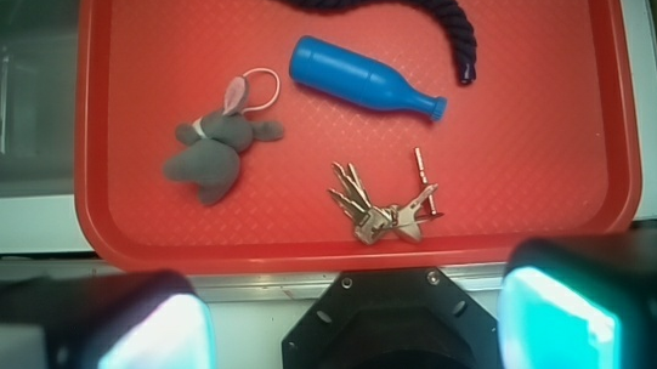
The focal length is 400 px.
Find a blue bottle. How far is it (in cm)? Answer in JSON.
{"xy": [364, 79], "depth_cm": 27.2}
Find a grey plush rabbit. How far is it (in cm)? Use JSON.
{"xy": [213, 155], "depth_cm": 27.2}
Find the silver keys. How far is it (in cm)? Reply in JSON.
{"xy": [371, 225], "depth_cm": 28.1}
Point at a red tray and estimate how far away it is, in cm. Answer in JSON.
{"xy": [357, 29], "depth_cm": 30.3}
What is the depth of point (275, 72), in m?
0.30
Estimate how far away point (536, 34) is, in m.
0.30
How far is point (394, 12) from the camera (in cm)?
30.5
